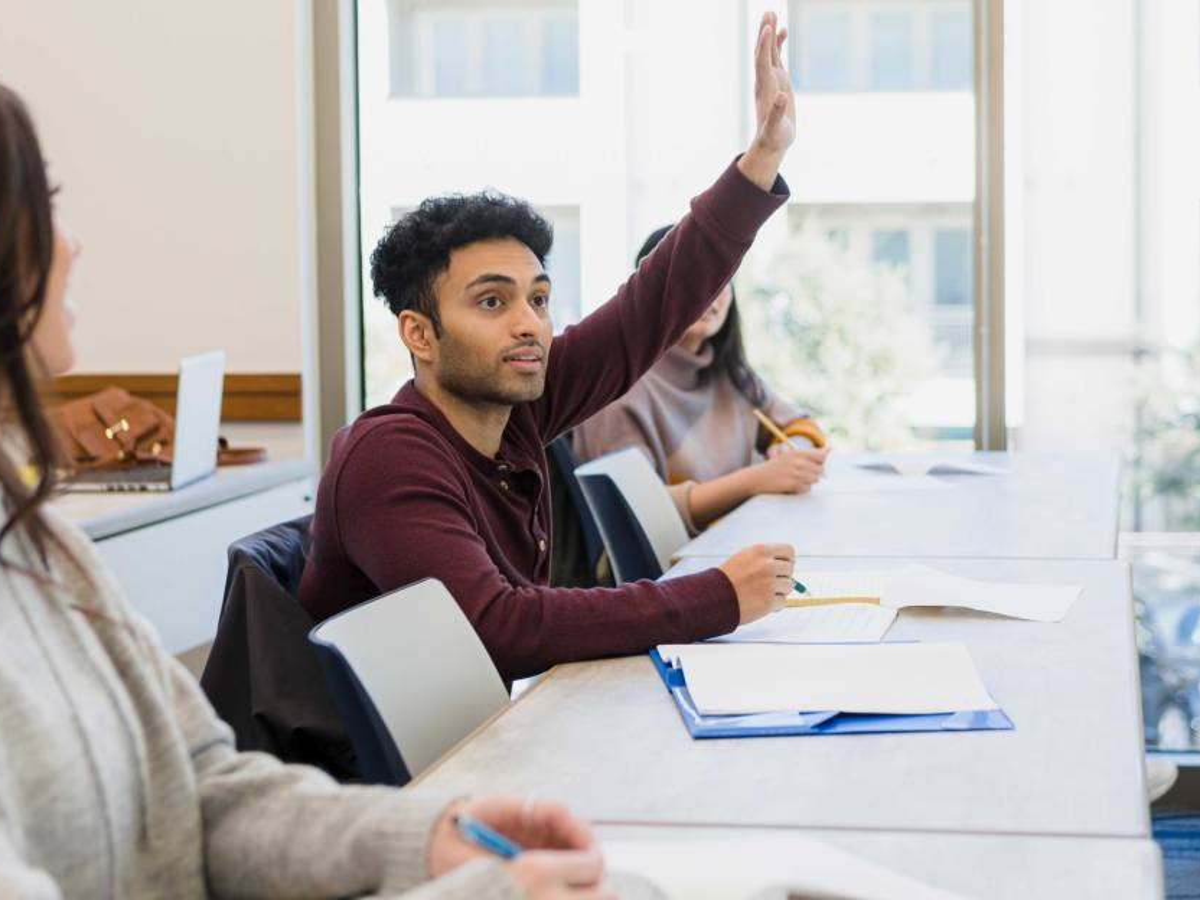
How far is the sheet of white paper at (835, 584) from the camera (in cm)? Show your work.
Opposite edges: (795, 577), (890, 577)
Real size ≈ 13.2 cm
Size in pixels = 890 - 795 = 95 px
Focal length ≈ 1760 px
Distance from the camera = focal length · real size / size in pixels = 1760 · 13.2 / 95 = 244.5 cm
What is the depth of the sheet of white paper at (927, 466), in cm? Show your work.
Opposite edges: (855, 464), (998, 468)
Real size ≈ 31.2 cm
Size in pixels = √((998 - 855)² + (468 - 464)²) = 143 px
Distance from the camera = focal length · real size / size in pixels = 1760 · 31.2 / 143 = 384.0 cm
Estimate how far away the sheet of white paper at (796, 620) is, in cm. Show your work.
Opposite edges: (718, 638), (883, 636)
Real size ≈ 20.4 cm
Size in pixels = √((883 - 718)² + (638 - 636)²) = 165 px
Distance from the camera = focal length · real size / size in pixels = 1760 · 20.4 / 165 = 217.6 cm
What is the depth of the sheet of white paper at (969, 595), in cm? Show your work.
Opposite edges: (884, 586), (1075, 602)
Real size ≈ 25.6 cm
Size in pixels = √((1075 - 884)² + (602 - 586)²) = 192 px
Distance from the camera = focal length · real size / size in pixels = 1760 · 25.6 / 192 = 234.7 cm
